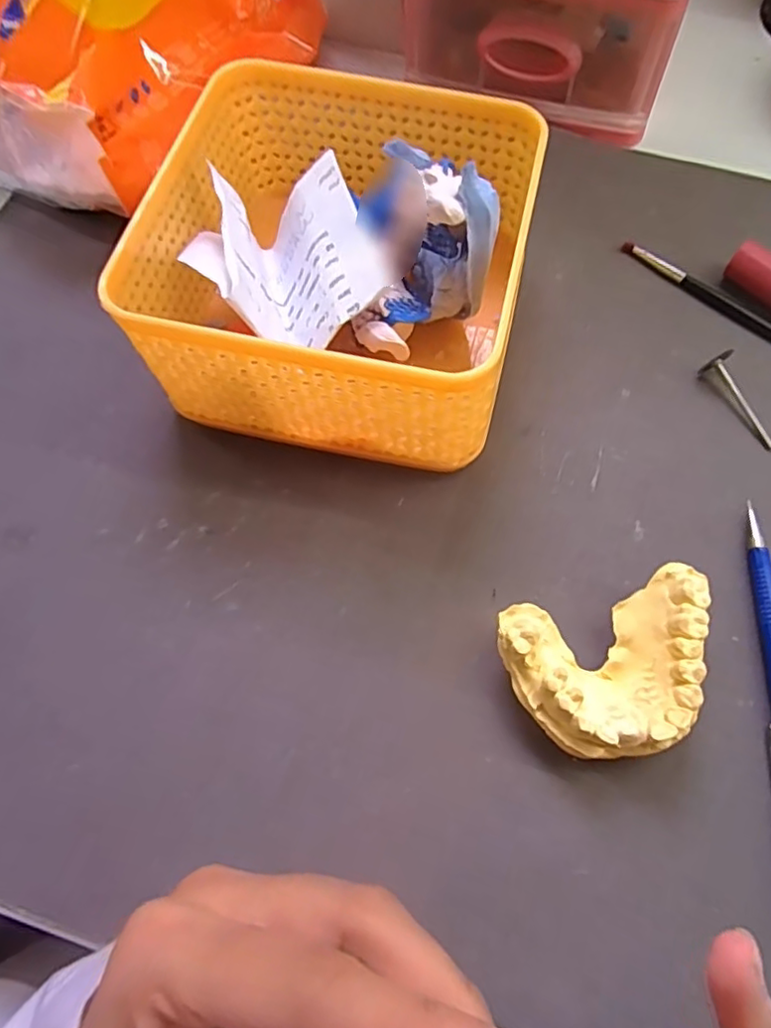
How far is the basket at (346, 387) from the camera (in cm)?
23.1
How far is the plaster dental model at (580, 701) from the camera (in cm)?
19.7
